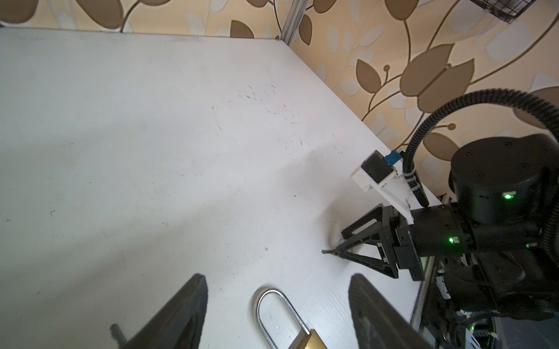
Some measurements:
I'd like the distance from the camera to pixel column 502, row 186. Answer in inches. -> 6.4 inches
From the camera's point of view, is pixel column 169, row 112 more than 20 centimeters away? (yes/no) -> Yes
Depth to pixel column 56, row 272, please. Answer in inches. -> 7.2 inches
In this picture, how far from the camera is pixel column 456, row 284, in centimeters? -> 32.3 centimeters
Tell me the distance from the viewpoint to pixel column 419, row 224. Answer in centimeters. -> 24.0 centimeters
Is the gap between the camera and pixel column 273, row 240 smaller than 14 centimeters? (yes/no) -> No
